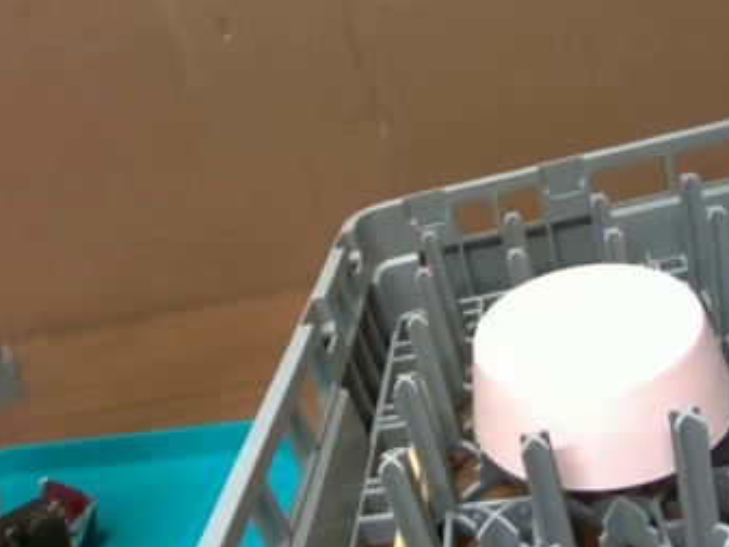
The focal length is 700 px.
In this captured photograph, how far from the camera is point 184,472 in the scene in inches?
17.73

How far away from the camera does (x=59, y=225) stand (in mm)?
702

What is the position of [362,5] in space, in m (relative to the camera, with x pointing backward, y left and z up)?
(-0.554, 0.001, 0.210)

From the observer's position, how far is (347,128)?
0.599m

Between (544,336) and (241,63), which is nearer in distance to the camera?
(544,336)

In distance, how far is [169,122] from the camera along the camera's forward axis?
63.0cm

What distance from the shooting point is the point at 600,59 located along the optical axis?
533mm

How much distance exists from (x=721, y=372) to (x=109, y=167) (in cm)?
55.8

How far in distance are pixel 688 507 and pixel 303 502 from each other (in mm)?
155

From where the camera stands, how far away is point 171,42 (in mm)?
598

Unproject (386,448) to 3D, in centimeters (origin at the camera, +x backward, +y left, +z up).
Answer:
(-40.3, -1.3, -10.1)

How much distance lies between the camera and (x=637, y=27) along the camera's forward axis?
51.8 centimetres

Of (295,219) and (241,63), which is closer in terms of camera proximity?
(241,63)

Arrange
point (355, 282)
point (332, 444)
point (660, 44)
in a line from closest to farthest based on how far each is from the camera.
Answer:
point (332, 444) < point (355, 282) < point (660, 44)

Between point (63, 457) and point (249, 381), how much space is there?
13.7cm

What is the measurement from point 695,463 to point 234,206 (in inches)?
19.50

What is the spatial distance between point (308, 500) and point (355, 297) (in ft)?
0.533

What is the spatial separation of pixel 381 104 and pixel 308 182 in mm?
98

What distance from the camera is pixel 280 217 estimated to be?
64.8 centimetres

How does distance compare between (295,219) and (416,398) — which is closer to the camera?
(416,398)

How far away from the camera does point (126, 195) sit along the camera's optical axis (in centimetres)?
67.2

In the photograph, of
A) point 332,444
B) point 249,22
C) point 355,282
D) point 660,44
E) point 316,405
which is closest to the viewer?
point 332,444

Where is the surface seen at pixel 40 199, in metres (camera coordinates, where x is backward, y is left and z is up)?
(-0.693, 0.311, 0.070)
